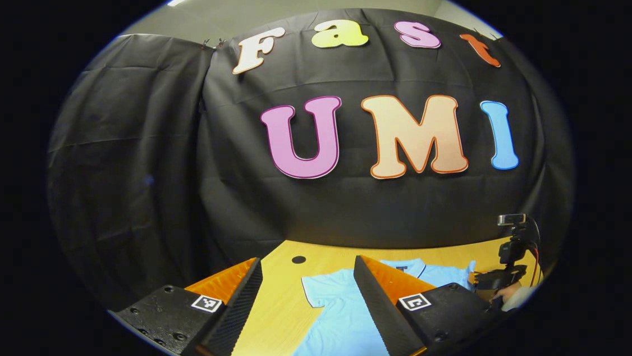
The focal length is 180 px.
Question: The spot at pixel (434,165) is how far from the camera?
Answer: Maybe 47.4 centimeters.

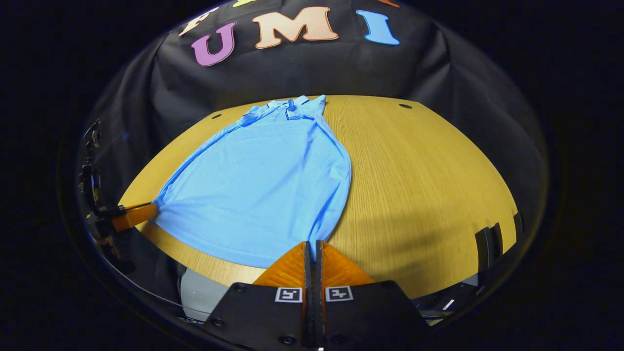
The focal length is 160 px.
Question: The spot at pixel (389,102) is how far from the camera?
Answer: Maybe 50.9 centimeters.

